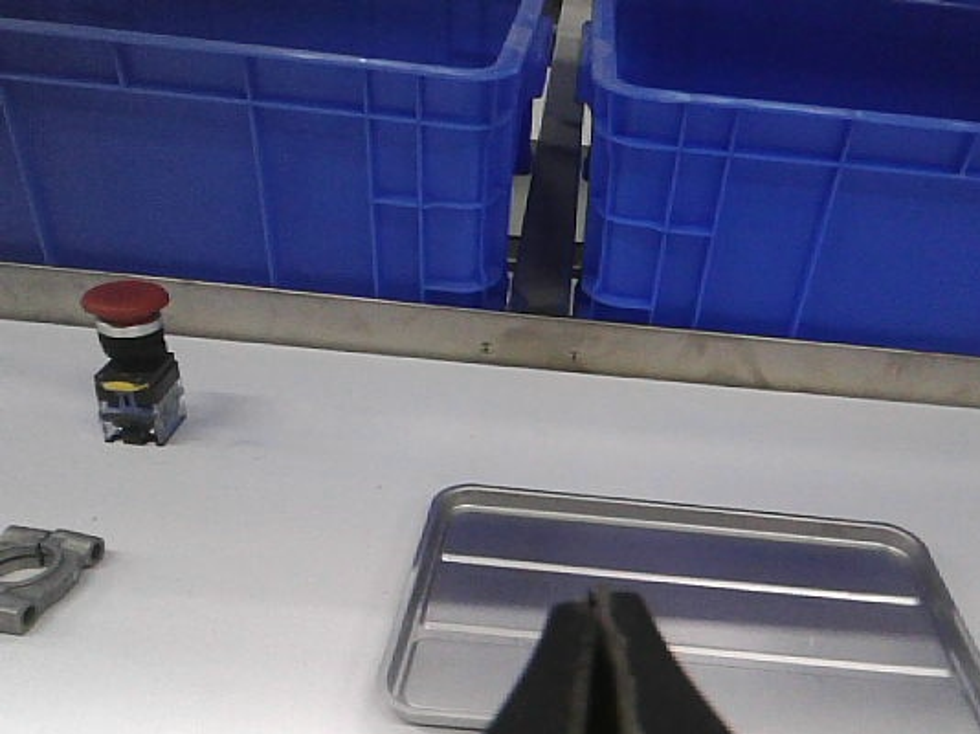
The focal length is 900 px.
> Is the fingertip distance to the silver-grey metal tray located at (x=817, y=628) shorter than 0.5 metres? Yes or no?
yes
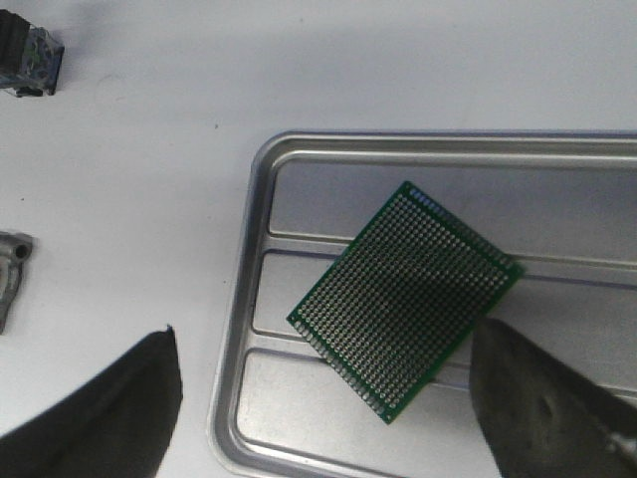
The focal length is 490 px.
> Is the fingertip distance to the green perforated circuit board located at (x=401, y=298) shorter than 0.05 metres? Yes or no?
no
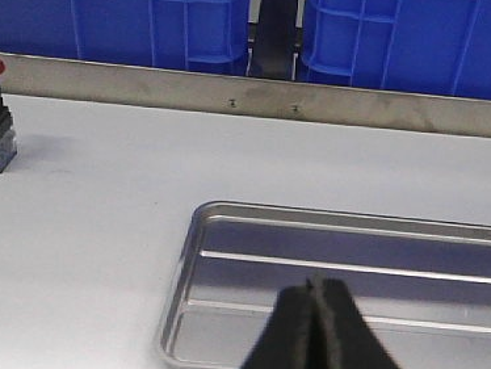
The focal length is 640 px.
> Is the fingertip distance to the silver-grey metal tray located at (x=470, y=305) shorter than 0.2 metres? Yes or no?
no
